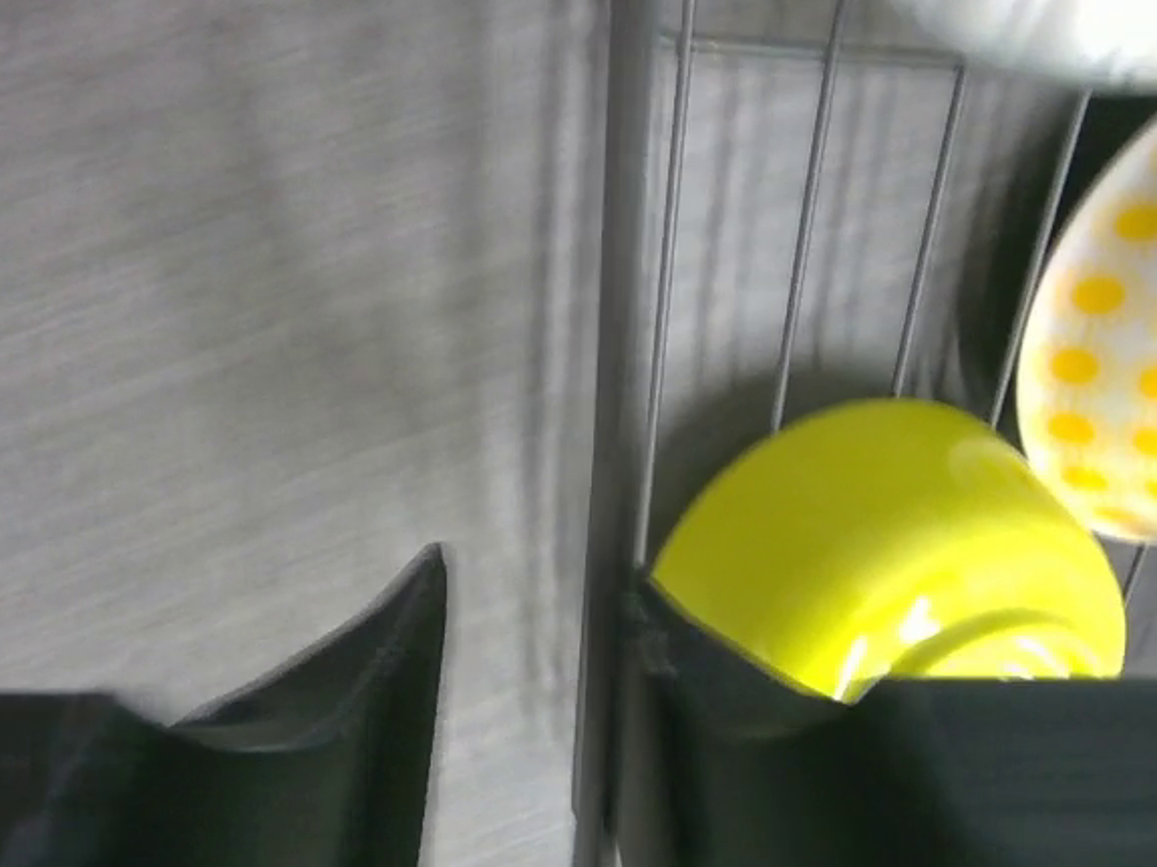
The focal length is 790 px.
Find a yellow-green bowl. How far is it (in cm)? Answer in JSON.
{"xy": [878, 542], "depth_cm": 15.5}
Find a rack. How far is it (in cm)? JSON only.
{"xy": [640, 212], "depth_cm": 18.0}
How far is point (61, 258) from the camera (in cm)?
16.0
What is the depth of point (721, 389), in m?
0.202
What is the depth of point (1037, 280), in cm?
19.3
